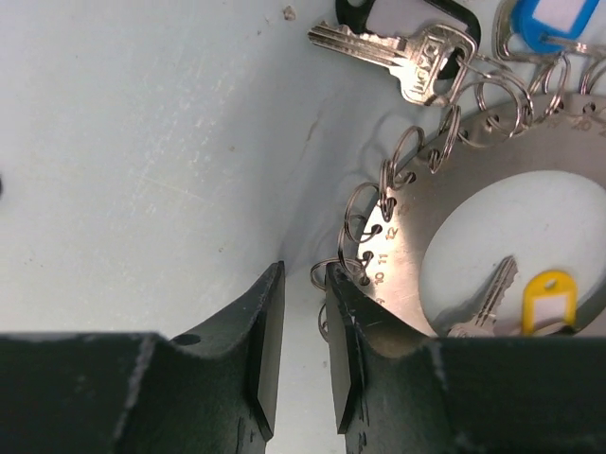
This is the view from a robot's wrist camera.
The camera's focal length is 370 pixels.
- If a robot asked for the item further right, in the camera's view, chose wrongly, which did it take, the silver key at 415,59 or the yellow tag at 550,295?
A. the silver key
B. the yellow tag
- A
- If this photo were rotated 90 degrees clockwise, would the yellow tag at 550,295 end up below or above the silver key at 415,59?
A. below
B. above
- A
